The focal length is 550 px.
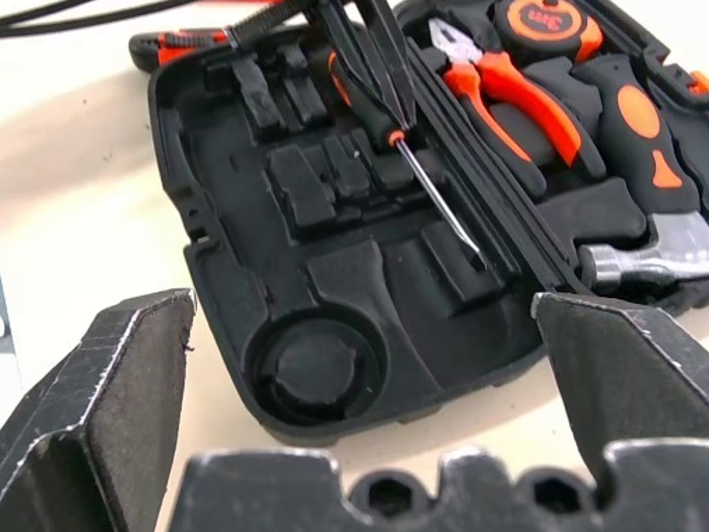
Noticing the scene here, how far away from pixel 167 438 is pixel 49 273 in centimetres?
23.2

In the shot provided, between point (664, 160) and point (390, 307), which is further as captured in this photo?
point (664, 160)

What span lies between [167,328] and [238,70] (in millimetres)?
271

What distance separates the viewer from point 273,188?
11.37 inches

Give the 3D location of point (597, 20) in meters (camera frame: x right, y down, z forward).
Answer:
(0.150, -0.152, 0.356)

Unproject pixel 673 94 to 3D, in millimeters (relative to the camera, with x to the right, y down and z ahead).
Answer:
(174, -94, 314)

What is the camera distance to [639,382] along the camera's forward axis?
0.240 ft

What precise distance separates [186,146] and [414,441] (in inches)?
7.73

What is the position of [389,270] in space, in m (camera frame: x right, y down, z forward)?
(0.017, 0.002, 0.263)

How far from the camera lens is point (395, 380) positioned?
218 millimetres

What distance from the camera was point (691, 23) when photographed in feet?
1.29

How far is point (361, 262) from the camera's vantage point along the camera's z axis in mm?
249

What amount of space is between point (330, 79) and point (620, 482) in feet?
1.03

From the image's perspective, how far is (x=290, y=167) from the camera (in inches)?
11.12

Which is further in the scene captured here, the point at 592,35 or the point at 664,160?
the point at 592,35

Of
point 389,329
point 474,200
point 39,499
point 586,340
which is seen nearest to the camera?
point 39,499

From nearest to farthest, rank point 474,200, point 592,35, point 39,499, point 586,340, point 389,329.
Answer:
point 39,499, point 586,340, point 389,329, point 474,200, point 592,35

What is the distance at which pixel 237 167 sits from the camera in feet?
0.99

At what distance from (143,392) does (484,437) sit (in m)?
0.18

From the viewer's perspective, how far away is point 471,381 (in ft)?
0.69

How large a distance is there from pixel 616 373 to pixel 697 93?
0.998 feet

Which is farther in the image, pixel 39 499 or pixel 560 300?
pixel 560 300

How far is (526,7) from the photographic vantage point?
35.6 cm
